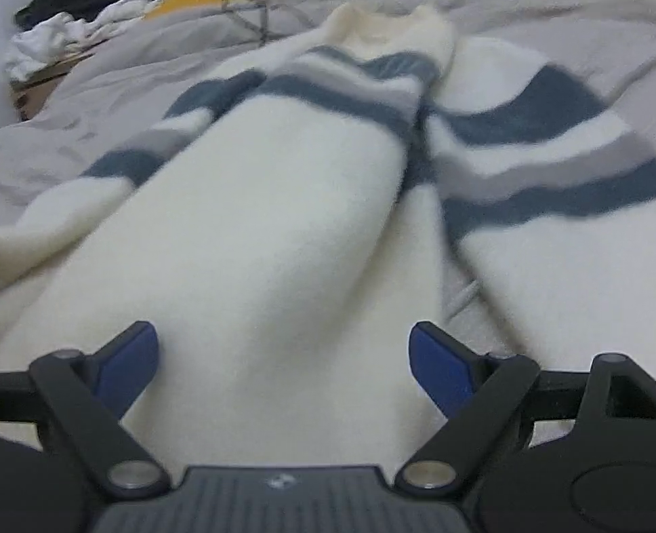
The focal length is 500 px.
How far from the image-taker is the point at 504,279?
0.818 feet

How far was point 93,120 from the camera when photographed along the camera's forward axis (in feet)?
2.001

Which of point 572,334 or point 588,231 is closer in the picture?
point 572,334

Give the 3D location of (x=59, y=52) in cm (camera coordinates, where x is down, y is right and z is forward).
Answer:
(-51.3, -65.5, 101.7)

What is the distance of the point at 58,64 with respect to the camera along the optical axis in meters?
1.024

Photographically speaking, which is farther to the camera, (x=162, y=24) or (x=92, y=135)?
(x=162, y=24)

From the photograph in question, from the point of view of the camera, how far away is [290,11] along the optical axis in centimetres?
72.4

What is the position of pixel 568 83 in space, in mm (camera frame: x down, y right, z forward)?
(-149, 209, 373)

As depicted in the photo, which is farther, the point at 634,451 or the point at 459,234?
the point at 459,234

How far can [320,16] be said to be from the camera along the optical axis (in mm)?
703

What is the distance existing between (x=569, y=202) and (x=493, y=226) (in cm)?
5.5

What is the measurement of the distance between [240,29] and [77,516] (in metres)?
0.802

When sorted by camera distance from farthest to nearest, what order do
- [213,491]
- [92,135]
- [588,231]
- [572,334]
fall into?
[92,135] → [588,231] → [572,334] → [213,491]

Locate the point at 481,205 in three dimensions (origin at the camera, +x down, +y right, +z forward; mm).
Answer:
(-36, 95, 297)

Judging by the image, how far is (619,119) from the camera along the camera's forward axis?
0.330 metres

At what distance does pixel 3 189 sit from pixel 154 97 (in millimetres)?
249

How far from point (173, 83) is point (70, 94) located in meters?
0.229

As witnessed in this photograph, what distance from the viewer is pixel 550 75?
39.0 centimetres

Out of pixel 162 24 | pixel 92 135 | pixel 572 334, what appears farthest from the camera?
pixel 162 24

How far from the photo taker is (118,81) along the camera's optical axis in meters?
0.700

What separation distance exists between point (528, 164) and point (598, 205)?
6.1 centimetres

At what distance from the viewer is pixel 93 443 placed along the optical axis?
0.062 meters

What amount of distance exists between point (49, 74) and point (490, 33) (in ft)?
3.401
